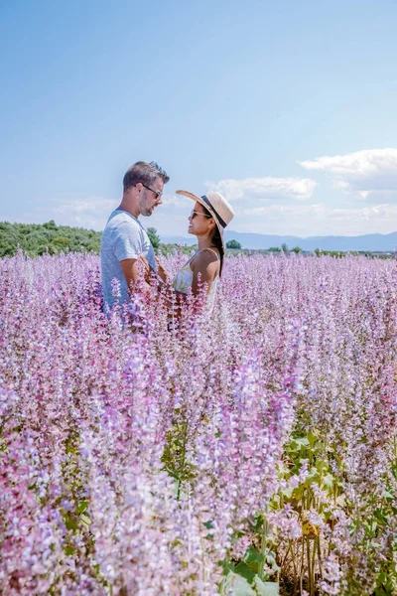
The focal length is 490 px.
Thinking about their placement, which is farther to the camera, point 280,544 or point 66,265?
point 66,265

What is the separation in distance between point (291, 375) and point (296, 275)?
6.80 m

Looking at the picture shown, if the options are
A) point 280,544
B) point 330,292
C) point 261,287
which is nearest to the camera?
point 280,544

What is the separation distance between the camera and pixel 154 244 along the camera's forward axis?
1606cm

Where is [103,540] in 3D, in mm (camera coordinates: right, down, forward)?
(-245, 628, 1264)

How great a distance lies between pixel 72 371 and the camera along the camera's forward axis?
2.63 meters

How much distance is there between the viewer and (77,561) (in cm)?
178

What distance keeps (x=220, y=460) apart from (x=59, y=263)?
8.50 meters

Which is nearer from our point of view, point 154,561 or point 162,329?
point 154,561

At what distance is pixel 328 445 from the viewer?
318 centimetres

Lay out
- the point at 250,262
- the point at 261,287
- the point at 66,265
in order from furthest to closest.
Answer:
the point at 250,262 > the point at 66,265 > the point at 261,287

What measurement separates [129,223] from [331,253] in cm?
1593

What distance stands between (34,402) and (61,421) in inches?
6.6

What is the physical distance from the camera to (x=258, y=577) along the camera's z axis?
2090 millimetres

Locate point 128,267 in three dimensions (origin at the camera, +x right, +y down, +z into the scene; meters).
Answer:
(-0.61, -0.26, 4.25)

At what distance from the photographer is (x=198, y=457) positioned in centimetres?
167

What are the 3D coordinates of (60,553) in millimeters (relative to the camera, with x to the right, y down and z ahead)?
(-386, 712, 1359)

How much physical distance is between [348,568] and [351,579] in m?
0.05

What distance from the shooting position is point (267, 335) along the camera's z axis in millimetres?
2975

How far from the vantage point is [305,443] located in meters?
3.37

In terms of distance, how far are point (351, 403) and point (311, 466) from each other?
511 millimetres

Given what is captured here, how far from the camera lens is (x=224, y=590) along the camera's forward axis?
1.71 meters

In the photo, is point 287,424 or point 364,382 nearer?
point 287,424
